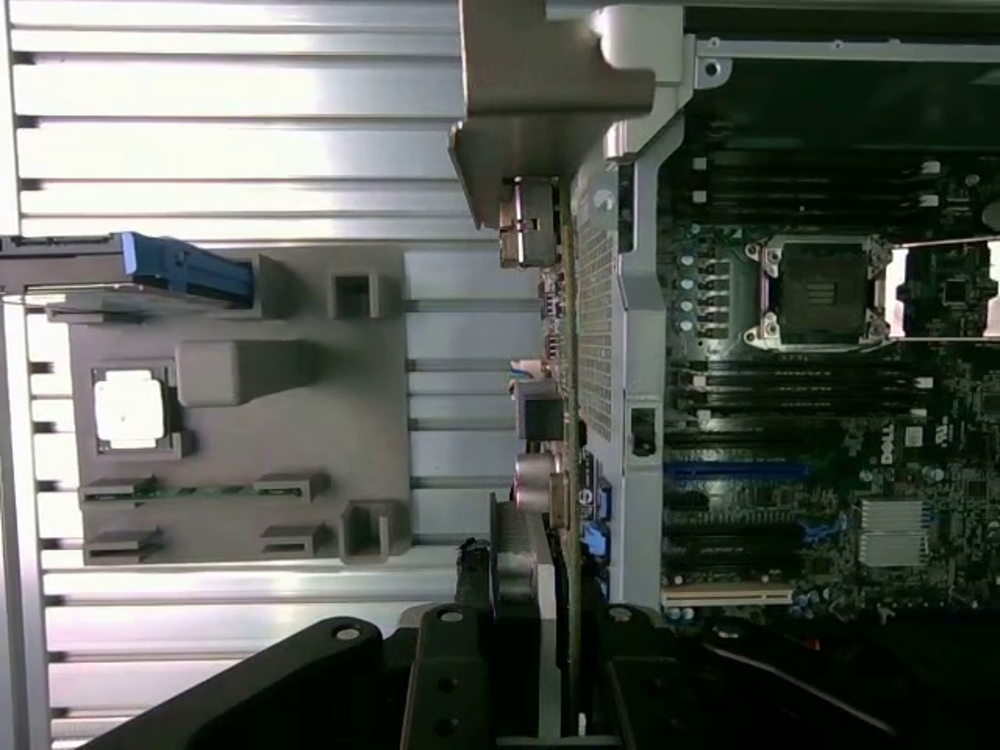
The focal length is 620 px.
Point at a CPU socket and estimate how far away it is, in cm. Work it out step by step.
Position in the image: (821, 280)
Edge pixels: (816, 351), (819, 237)
Size in the image = √((819 − 816)² + (351 − 237)²) = 114 px
Real size ≈ 7.4 cm
Distance from the camera = focal length × real size ÷ size in the image = 620 × 7.4 ÷ 114 = 40.2 cm
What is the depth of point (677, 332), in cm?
39.8
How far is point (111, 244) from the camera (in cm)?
25.2
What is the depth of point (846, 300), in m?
0.398
